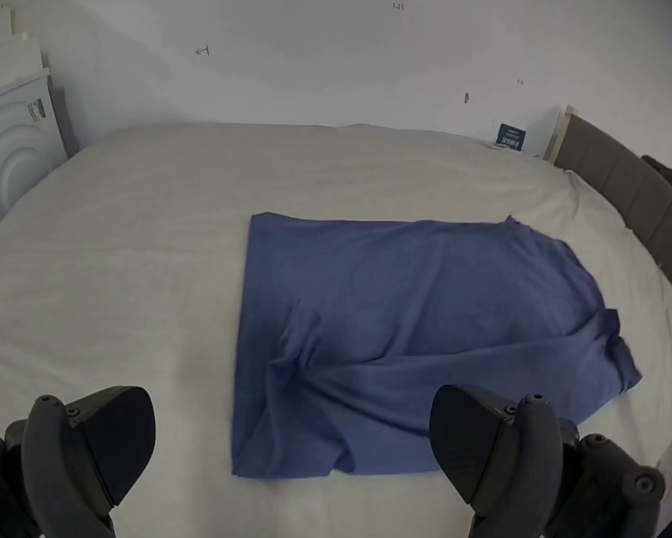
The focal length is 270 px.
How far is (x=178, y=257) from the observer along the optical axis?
31.2cm

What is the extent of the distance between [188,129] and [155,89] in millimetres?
242

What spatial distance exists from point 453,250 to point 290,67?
30.65 inches

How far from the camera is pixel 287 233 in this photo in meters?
0.369

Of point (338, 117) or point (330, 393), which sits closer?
point (330, 393)

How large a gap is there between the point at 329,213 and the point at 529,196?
23.94 inches

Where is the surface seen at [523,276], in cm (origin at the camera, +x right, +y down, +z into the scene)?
(31.0, 1.5, 38.4)

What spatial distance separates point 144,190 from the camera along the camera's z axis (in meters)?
0.413

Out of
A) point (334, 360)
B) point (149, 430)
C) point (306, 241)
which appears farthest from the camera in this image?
point (306, 241)

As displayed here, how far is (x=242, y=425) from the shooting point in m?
0.198

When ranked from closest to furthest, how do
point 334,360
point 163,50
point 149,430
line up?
point 149,430 → point 334,360 → point 163,50

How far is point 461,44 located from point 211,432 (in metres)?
1.242

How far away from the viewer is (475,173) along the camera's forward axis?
0.670 meters

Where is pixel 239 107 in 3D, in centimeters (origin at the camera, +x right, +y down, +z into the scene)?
(-31.9, -56.5, 78.8)

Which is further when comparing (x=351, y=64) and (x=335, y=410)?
(x=351, y=64)

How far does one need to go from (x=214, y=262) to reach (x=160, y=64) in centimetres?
85.8

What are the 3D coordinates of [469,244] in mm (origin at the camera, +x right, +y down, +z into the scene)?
(220, -38, 415)

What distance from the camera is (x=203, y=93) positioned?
0.723m

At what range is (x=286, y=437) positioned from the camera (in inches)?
7.66

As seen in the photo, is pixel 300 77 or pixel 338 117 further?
pixel 338 117

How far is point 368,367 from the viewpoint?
0.250 meters

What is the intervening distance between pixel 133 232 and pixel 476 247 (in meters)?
0.543

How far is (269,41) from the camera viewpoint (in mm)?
646
